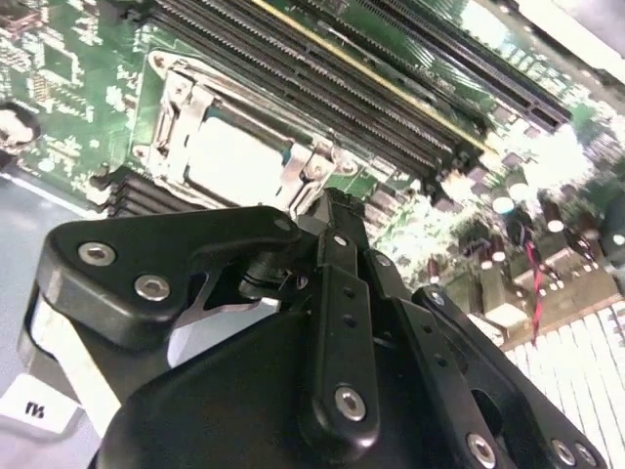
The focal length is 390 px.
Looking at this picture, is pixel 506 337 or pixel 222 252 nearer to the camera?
pixel 222 252

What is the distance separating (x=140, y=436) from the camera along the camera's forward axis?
0.051 metres

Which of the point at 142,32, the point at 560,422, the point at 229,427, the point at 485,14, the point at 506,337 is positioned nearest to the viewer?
the point at 229,427

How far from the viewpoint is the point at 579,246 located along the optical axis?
0.569 ft

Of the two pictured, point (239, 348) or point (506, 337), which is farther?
point (506, 337)

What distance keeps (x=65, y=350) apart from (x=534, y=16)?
0.104 m

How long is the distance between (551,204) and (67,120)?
24.1 centimetres

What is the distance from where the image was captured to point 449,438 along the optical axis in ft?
0.210

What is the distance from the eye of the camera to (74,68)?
177mm

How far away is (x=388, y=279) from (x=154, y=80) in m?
0.137

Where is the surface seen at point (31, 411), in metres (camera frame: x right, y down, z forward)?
(-0.127, 0.082, 0.174)

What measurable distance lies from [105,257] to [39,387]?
0.518 ft

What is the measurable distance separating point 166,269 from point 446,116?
123 millimetres

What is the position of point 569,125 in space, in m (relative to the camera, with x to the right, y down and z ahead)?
(0.100, -0.041, 0.148)

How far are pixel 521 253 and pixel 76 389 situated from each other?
0.196m

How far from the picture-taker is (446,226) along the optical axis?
0.195 m

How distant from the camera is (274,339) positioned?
0.076 m

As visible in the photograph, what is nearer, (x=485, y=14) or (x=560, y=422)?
(x=560, y=422)

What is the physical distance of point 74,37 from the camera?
0.544 feet

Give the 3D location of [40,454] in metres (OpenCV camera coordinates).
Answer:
(-0.118, 0.097, 0.168)

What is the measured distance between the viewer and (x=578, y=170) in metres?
0.160

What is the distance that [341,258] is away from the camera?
4.36 inches

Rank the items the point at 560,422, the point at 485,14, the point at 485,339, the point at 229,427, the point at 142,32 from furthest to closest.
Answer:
the point at 142,32, the point at 485,14, the point at 485,339, the point at 560,422, the point at 229,427
